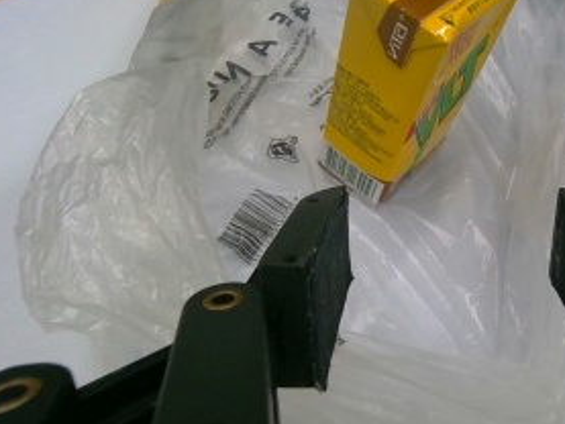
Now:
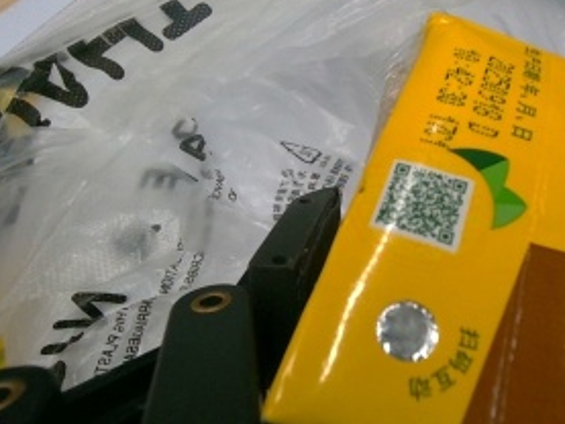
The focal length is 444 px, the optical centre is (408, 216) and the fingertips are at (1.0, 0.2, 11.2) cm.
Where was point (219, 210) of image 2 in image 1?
[311, 45]
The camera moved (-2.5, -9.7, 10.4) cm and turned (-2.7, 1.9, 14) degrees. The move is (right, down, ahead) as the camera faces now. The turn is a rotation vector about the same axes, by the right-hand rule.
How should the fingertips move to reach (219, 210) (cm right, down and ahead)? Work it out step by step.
Same point in image 1: (311, 45)
Lens distortion: small
With the camera's turn undone = (311, 45) rotated by (2.7, -1.9, -14) degrees = (251, 50)
Disparity in y = 50 − 210 = -160 px
Pixels from centre = 50 − 216 = -166 px
Depth = (focal length × move down − pixels from centre × move ahead) ÷ disparity = (444 × (-9.7) − (-166) × 10.4) ÷ (-160) = (-4306.8 − (-1726.4)) ÷ (-160) = -2580.4 ÷ (-160) = 16.1 cm
Right of the camera = (x − centre x) × depth ÷ focal length = (219 − 408) × 16.1 ÷ 444 = -6.9 cm
Down from the camera = (y − centre y) × depth ÷ focal length = (210 − 216) × 16.1 ÷ 444 = -0.2 cm
Offset = (right, down, depth) − fingertips = (-6.9, -0.2, 16.1) − (1.0, 0.2, 11.2) = (-7.9, -0.4, 4.9) cm
Between the fingers? no
